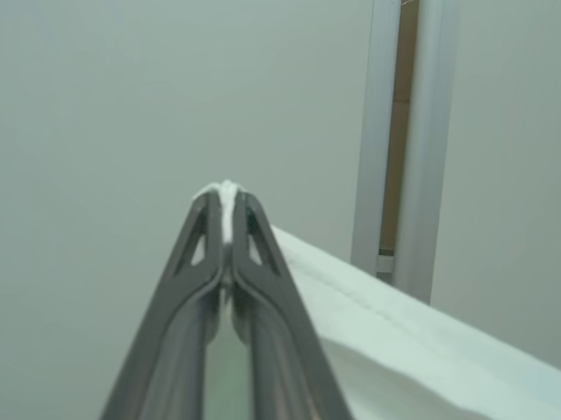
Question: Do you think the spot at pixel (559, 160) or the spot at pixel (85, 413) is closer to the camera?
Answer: The spot at pixel (85, 413) is closest.

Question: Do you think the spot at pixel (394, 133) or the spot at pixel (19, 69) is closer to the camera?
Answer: The spot at pixel (19, 69) is closest.

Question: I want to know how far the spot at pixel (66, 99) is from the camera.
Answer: About 16.0 inches from the camera.

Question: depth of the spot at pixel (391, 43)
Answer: 18.2 inches from the camera.

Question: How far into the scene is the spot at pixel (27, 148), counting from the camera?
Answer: The spot at pixel (27, 148) sits about 15.9 inches away.

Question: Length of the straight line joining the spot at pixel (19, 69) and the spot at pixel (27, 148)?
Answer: approx 3.0 inches

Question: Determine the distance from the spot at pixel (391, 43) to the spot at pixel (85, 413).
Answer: Roughly 18.7 inches in a straight line.

